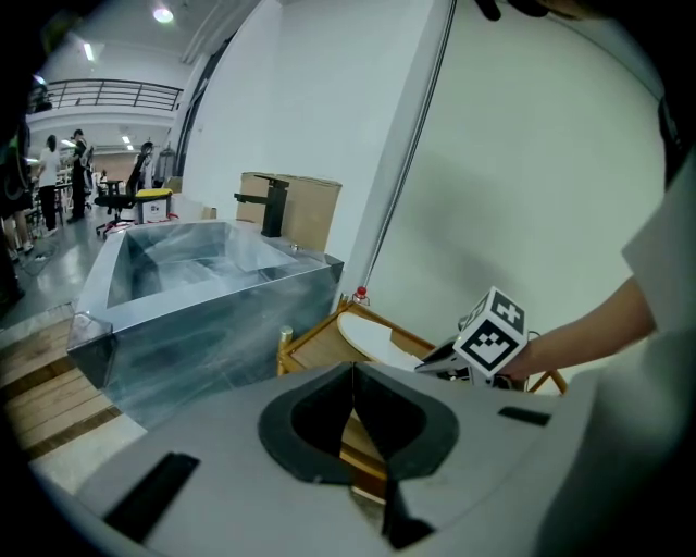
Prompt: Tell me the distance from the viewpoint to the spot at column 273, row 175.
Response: 558 mm

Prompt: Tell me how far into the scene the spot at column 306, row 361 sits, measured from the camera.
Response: 289 mm

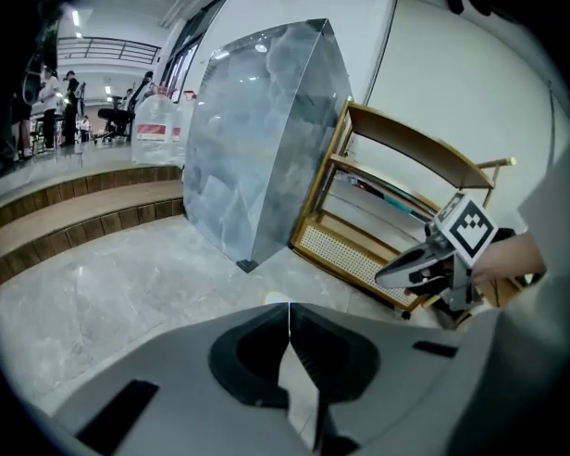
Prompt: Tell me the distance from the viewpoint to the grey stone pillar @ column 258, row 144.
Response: 322 mm

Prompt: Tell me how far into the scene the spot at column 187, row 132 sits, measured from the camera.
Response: 743 mm

